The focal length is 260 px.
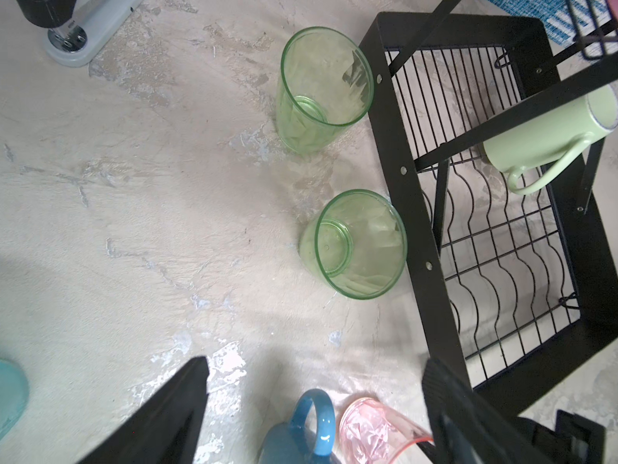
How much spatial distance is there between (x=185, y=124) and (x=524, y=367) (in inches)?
18.91

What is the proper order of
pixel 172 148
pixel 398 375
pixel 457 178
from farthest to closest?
1. pixel 457 178
2. pixel 398 375
3. pixel 172 148

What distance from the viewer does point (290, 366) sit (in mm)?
271

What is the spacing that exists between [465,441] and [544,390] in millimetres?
308

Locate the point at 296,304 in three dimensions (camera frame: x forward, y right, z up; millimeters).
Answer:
(279, -13, -71)

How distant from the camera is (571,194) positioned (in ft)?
1.175

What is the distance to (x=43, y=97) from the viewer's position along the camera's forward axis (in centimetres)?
23.4

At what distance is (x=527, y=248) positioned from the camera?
0.369 m

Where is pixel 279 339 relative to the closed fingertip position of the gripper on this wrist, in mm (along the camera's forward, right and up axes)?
(174, -33, -55)

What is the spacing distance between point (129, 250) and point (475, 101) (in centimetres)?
47.7

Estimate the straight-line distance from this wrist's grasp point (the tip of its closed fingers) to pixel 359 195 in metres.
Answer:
0.148

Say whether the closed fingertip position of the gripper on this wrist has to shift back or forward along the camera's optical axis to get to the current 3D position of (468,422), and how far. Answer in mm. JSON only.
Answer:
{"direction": "back", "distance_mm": 24}

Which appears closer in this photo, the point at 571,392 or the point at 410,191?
the point at 410,191

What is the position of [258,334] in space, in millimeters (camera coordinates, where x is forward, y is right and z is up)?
(265, -50, -96)

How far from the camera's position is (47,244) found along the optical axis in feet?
0.738

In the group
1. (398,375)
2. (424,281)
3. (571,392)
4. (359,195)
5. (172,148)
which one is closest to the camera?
(359,195)

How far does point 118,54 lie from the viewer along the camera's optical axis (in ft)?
0.837

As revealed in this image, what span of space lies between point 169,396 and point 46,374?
0.765ft

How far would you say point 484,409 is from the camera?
0.070 meters

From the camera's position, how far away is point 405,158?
26.2 centimetres

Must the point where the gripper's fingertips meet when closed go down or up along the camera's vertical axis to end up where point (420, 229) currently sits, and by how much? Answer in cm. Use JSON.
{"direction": "up", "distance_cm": 5.1}

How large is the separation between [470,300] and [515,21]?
1.181ft

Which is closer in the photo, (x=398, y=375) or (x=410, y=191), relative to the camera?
(x=410, y=191)

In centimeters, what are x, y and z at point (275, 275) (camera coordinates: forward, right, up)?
(27.6, -3.5, -4.2)

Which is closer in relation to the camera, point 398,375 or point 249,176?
point 249,176

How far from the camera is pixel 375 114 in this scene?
0.294 m

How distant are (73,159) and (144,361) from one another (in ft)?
0.589
